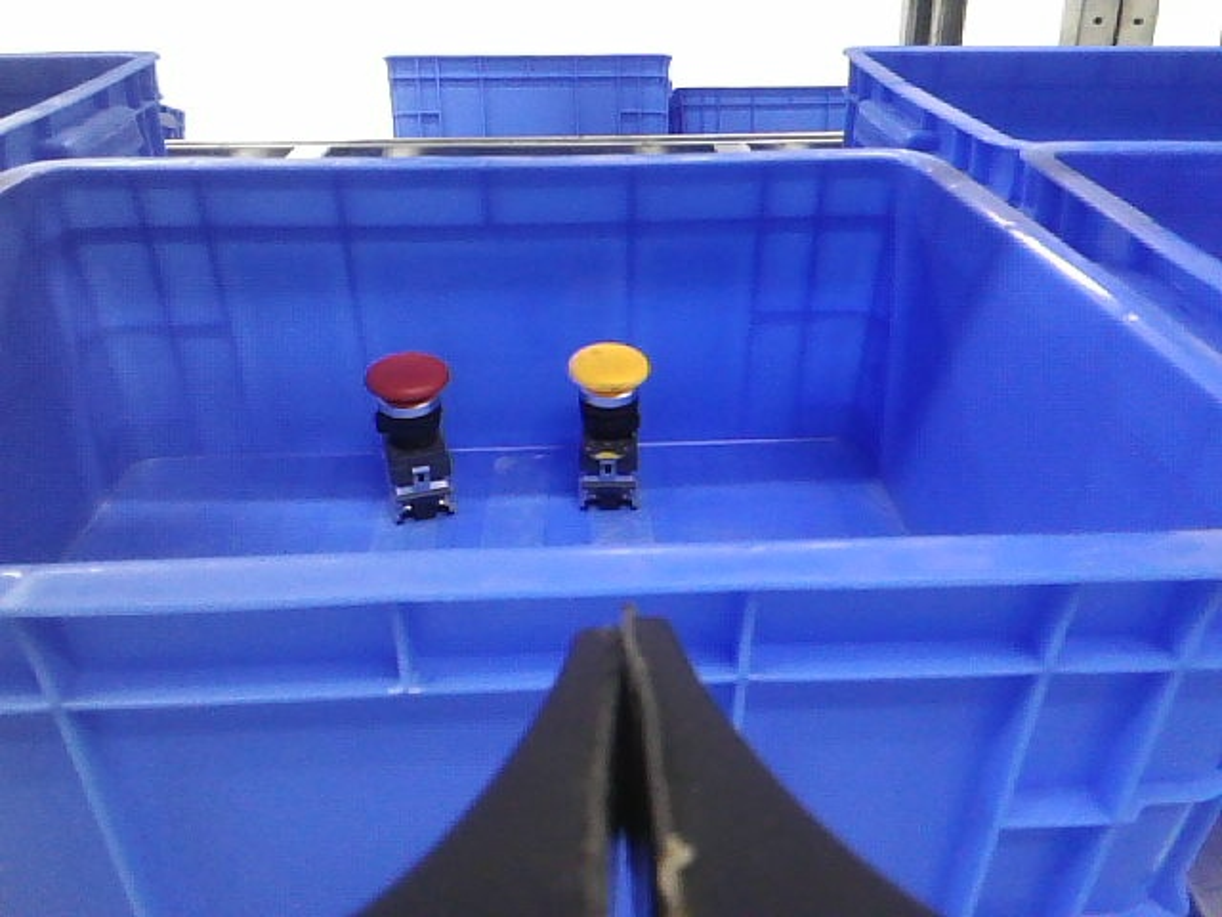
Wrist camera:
Suppose you trimmed away the left half of the picture. Would most of the red button at (405, 381) remain?
Answer: No
To guard the yellow button at (608, 367) against a sideways collision with the red button at (405, 381), on which side of the yellow button at (608, 367) should a bumper go, right or left?
Answer: Left
